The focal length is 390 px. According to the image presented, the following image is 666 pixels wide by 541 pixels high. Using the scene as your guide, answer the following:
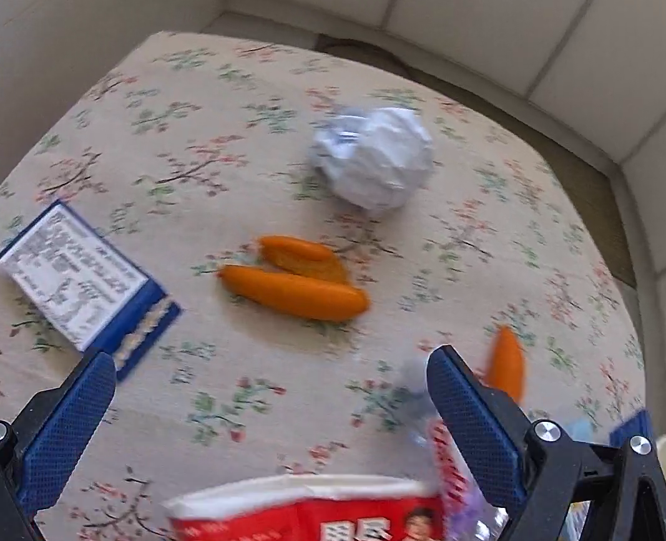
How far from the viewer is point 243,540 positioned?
0.379 ft

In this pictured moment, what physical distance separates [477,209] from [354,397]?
0.599 feet

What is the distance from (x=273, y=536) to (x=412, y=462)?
0.344 ft

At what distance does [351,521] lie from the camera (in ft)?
0.511

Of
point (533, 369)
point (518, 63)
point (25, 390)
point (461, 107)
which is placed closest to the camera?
point (25, 390)

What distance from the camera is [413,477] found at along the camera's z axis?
0.200 metres

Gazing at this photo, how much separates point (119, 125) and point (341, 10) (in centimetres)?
72.4

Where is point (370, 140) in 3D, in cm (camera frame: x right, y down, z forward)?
(2.2, -7.2, 20.7)

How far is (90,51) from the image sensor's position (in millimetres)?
390

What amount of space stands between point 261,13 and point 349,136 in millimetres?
796

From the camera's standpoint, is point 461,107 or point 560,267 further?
point 461,107

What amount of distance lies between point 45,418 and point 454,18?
93.4 cm

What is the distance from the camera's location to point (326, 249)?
22.3 centimetres

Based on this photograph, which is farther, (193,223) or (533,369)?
(533,369)

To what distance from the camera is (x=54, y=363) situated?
0.163 m

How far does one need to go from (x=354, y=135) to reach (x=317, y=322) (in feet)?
0.411

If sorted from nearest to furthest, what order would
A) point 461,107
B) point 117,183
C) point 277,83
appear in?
point 117,183, point 277,83, point 461,107

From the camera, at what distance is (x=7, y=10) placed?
212 mm

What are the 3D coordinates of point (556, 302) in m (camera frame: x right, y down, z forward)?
(0.195, 0.030, 0.293)

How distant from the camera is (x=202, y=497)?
12.0 cm

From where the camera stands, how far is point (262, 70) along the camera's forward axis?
0.981ft

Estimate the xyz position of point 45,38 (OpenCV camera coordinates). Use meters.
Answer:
(-0.326, -0.272, 0.293)
